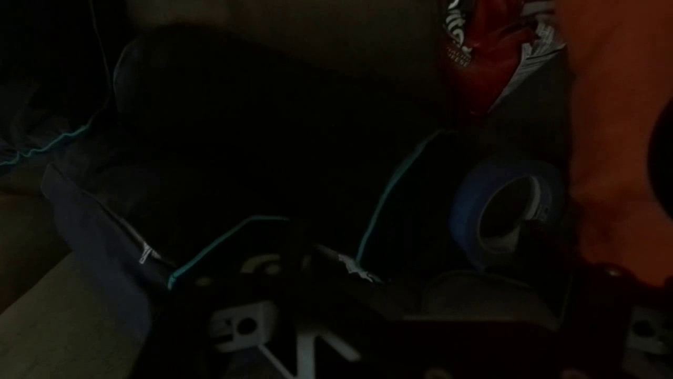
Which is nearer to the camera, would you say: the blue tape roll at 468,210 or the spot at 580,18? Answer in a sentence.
Measured from the camera, the closer of the blue tape roll at 468,210 and the spot at 580,18 is the spot at 580,18.
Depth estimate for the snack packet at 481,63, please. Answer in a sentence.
In this image, the depth of the snack packet at 481,63 is roughly 31 centimeters.
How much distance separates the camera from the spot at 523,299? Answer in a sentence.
The estimated depth of the spot at 523,299 from the camera is 35 centimeters.
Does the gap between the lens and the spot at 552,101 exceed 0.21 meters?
yes
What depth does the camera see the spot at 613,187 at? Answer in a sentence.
Measured from the camera, the spot at 613,187 is 26 centimeters away.
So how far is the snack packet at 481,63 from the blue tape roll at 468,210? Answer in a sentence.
The vector from the snack packet at 481,63 to the blue tape roll at 468,210 has a length of 12 centimeters.
